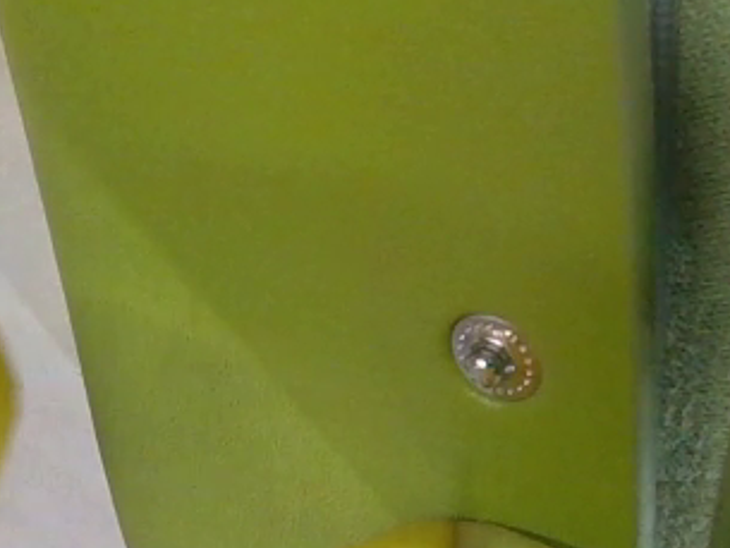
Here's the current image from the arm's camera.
The spot at pixel column 341, row 300 appears at a camera distance of 9 cm.
The estimated depth of the spot at pixel column 403, row 501 from the camera is 9 cm.
The spot at pixel column 199, row 324 sits 10 cm from the camera.
Weighing the spot at pixel column 697, row 333 against the spot at pixel column 137, row 453 for camera distance, the nearer is the spot at pixel column 697, row 333.
The vector from the spot at pixel column 199, row 324 to the spot at pixel column 341, row 300 has a length of 2 cm.
The spot at pixel column 393, row 15 and the spot at pixel column 336, row 455 differ in depth, and the closer of them is the spot at pixel column 393, row 15.
